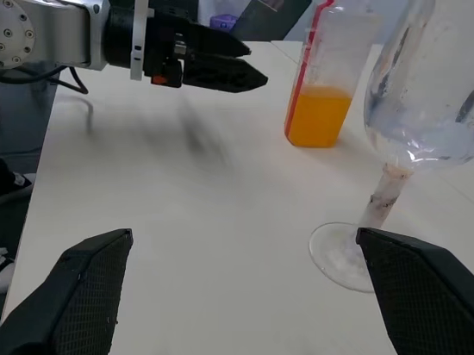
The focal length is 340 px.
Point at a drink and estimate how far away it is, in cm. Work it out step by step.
Location: (320, 114)
Endpoints: (308, 147), (328, 86)
Span in pixels = sqrt((328 - 308)**2 + (147 - 86)**2) = 64 px
Actual span ~ 7.0 cm
Depth = focal length * actual span / span in pixels = 340 * 7.0 / 64 = 37.2 cm
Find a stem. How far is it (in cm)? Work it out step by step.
Location: (394, 178)
Endpoints: (373, 194), (394, 203)
Span in pixels = sqrt((394 - 373)**2 + (203 - 194)**2) = 23 px
Actual span ~ 1.3 cm
Depth = focal length * actual span / span in pixels = 340 * 1.3 / 23 = 19.2 cm
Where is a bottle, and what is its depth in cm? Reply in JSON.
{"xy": [342, 30], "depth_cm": 30.2}
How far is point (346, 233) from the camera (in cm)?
28.3
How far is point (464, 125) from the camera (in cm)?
15.3
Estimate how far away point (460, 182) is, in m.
0.364
